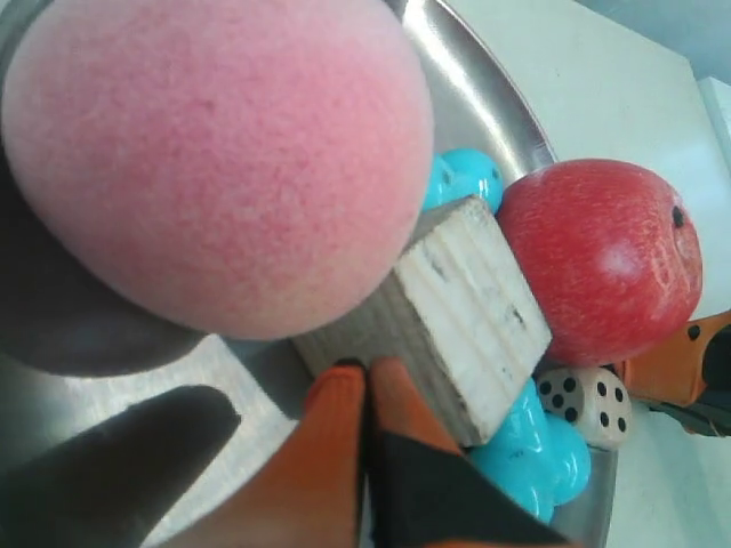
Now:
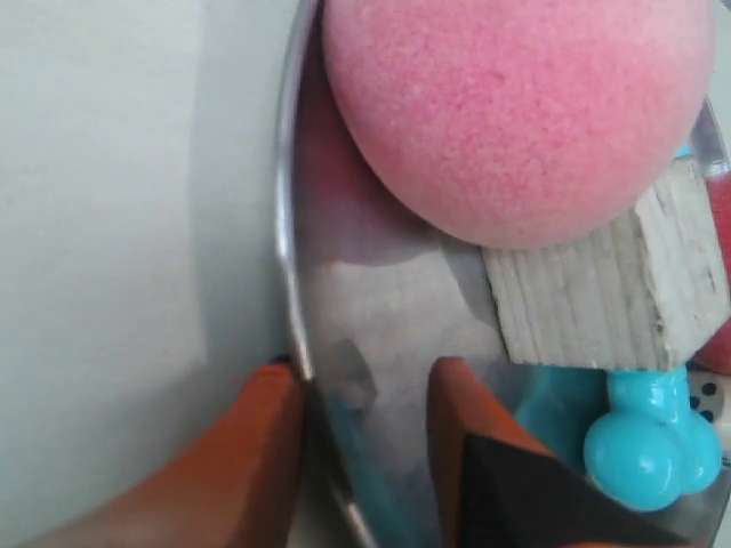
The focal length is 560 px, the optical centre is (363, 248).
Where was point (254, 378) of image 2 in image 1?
on the gripper
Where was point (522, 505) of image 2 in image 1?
on the gripper
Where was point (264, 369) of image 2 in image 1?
on the gripper
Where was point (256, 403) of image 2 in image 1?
on the gripper
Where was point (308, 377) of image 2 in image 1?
moved
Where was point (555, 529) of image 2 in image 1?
on the gripper
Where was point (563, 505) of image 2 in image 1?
on the gripper
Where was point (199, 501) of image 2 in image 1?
on the gripper
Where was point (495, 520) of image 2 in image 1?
on the gripper
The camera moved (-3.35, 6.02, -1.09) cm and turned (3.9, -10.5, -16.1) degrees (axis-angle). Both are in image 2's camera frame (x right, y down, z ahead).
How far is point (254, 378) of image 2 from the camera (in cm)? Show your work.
Same point in image 1: it moves with the camera, so can't triangulate
Depth by eye ≈ 10.3 cm
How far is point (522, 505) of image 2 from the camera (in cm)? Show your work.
Same point in image 1: it moves with the camera, so can't triangulate
Depth by eye ≈ 6.8 cm
